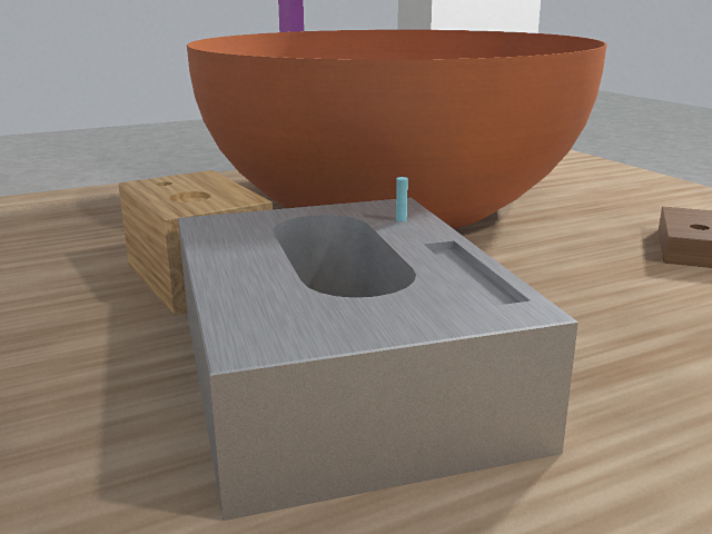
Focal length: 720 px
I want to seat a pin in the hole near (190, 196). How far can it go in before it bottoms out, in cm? 0.3 centimetres
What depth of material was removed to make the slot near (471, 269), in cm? 0.3 centimetres
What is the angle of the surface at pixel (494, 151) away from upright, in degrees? 23°
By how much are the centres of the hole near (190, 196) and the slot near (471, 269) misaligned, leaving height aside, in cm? 14.9 centimetres
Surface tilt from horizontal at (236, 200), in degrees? 1°
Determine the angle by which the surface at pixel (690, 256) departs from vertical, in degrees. 0°
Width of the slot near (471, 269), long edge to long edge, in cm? 1.2 centimetres
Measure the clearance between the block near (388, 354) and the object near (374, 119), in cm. 3.2 centimetres
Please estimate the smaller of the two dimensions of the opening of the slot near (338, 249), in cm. 3.8 centimetres
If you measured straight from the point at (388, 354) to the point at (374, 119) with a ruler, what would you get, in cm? 17.2 centimetres
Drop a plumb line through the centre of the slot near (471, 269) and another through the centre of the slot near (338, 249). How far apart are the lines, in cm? 4.9 centimetres
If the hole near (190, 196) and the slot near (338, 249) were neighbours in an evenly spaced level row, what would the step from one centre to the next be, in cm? 10.2 centimetres
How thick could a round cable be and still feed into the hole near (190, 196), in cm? 1.9 centimetres
